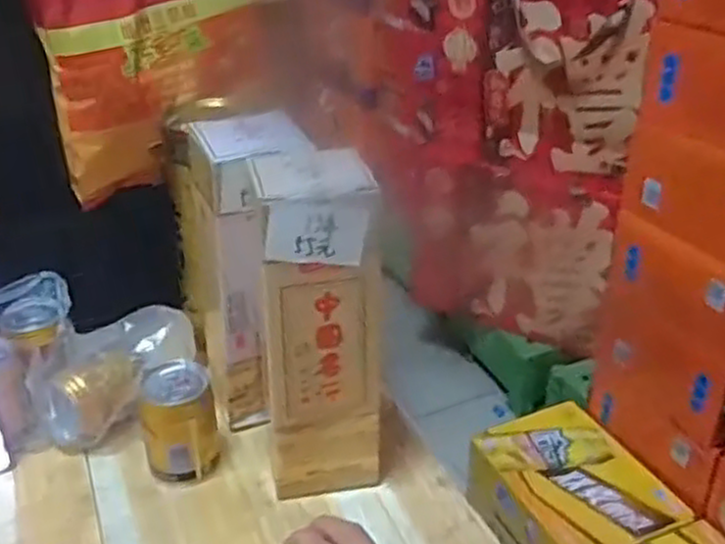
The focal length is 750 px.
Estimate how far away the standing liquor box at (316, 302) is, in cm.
62.1
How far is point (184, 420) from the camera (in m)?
0.634
